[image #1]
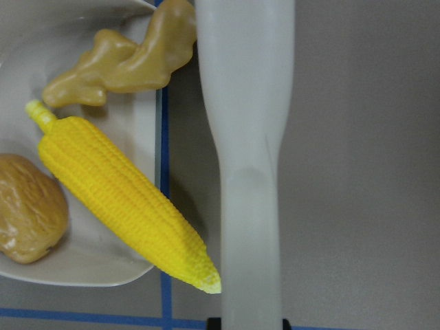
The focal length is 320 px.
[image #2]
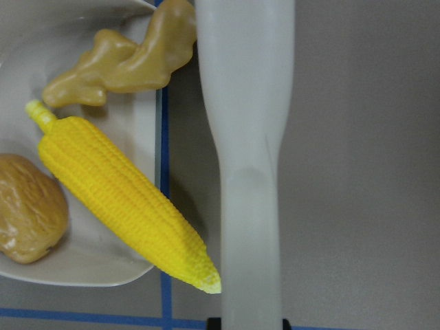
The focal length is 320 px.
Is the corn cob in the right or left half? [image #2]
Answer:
Left
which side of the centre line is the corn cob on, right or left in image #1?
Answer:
Left
